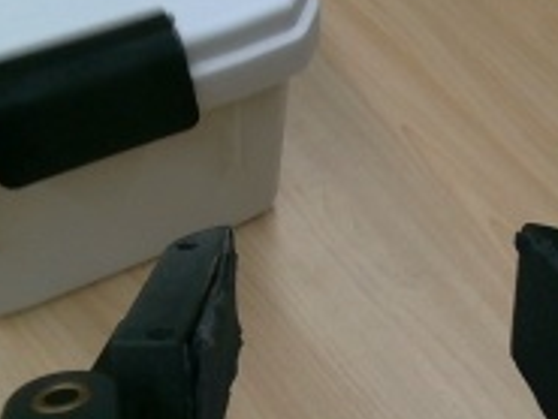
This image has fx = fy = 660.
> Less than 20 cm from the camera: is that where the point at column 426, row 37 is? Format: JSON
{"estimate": false}
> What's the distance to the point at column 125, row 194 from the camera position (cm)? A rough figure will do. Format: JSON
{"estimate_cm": 27}
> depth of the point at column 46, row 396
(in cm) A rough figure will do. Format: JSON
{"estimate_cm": 7}
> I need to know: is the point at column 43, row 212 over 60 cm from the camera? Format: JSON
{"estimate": false}
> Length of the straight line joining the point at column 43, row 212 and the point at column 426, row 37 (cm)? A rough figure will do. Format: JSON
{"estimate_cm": 27}
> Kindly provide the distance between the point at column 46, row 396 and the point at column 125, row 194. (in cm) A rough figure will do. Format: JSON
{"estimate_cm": 20}
